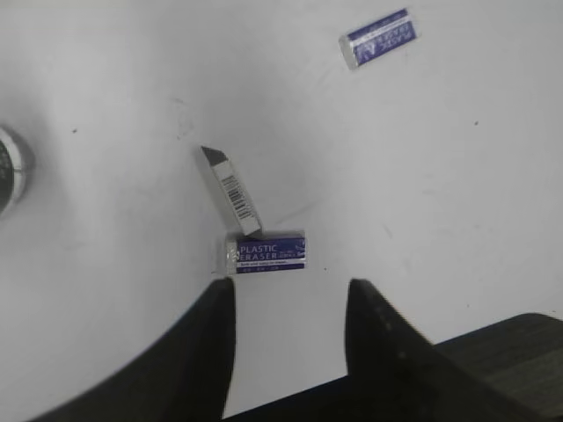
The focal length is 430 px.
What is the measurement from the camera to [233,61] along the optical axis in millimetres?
248

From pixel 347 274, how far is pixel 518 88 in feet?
0.568

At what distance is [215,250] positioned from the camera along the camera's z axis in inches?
10.27

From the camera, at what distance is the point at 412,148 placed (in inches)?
11.19

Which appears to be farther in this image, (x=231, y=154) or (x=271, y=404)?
(x=271, y=404)

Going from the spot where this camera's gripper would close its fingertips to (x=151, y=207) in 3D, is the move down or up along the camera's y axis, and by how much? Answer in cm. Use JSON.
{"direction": "up", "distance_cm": 2.7}

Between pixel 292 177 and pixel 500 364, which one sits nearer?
pixel 292 177

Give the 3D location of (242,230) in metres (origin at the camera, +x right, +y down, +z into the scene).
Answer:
(-0.023, 0.022, 0.253)

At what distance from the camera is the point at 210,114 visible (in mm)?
249

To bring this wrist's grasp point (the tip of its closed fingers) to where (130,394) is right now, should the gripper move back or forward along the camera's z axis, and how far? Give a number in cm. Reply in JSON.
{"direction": "back", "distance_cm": 5.2}

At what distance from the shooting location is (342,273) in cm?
28.5

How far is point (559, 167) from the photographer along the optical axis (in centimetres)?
31.7

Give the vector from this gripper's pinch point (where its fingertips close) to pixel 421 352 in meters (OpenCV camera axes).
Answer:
(0.023, -0.006, -0.038)

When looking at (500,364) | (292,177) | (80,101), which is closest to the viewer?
(80,101)

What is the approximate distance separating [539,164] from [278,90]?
19.8cm

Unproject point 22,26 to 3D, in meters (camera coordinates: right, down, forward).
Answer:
(-0.131, -0.084, 0.220)

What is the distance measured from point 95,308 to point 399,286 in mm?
194

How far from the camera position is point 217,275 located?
0.866 ft

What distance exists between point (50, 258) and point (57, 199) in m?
0.033

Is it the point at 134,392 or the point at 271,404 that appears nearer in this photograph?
the point at 134,392

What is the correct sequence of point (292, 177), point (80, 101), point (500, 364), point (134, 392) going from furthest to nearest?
point (500, 364), point (292, 177), point (80, 101), point (134, 392)

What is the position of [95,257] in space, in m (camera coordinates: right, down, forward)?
(-0.105, 0.035, 0.244)

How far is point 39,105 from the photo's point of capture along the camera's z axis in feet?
0.742

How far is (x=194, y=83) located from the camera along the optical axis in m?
0.244

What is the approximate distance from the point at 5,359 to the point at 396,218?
0.806 feet

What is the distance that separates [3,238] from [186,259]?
95 mm

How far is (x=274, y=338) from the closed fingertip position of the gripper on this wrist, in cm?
17.0
